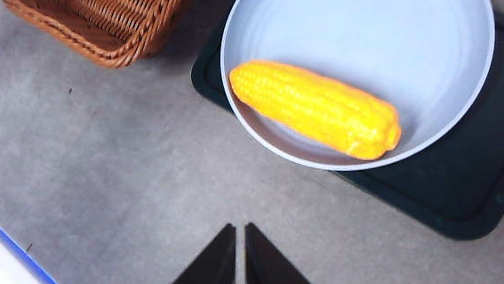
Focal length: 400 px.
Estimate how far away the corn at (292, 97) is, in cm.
29.8
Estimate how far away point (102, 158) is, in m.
0.384
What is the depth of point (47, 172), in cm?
40.0
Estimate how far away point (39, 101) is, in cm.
42.8
